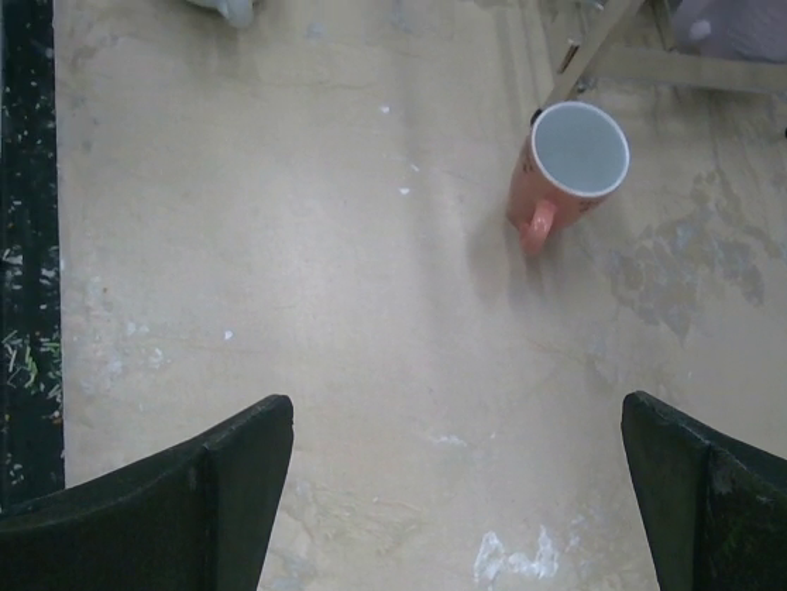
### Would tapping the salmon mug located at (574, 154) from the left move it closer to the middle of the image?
no

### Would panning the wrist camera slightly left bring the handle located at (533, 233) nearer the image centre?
no

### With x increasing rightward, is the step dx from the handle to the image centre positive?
no

